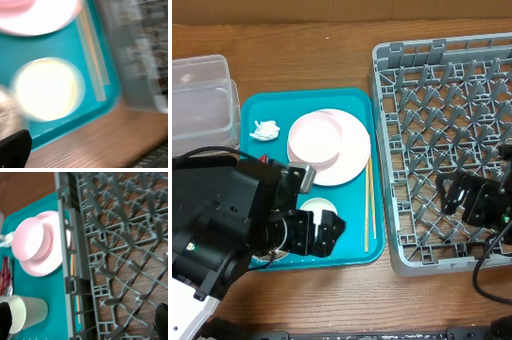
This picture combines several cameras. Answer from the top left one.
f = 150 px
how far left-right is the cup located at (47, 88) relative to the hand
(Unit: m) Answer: Close to 0.097 m to the left.
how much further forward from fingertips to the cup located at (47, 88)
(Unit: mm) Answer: I'd say 161 mm.
